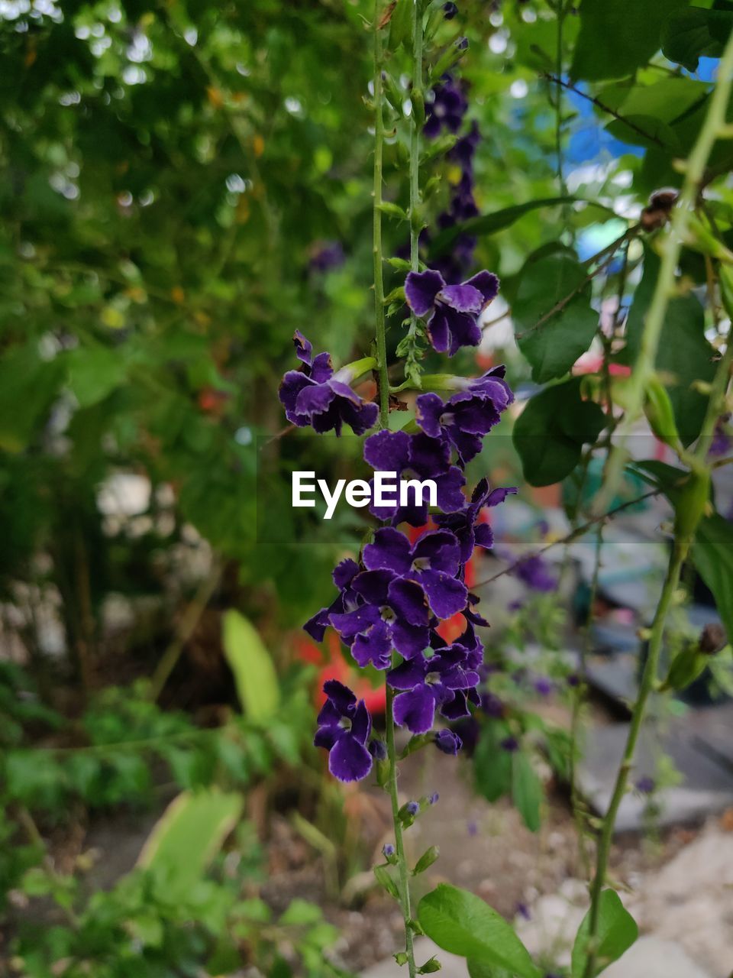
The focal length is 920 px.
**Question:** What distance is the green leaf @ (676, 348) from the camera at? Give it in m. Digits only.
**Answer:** 0.191

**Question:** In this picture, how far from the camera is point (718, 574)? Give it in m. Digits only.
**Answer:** 0.171

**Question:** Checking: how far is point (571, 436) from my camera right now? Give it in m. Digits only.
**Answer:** 0.205

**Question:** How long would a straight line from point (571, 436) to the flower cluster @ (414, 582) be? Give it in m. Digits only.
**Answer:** 0.070

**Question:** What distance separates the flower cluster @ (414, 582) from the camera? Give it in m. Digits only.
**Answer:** 0.152

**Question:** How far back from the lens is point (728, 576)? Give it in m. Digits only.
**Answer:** 0.171

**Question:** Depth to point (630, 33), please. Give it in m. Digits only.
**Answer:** 0.189

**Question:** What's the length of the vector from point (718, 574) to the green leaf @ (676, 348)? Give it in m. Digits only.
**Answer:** 0.049

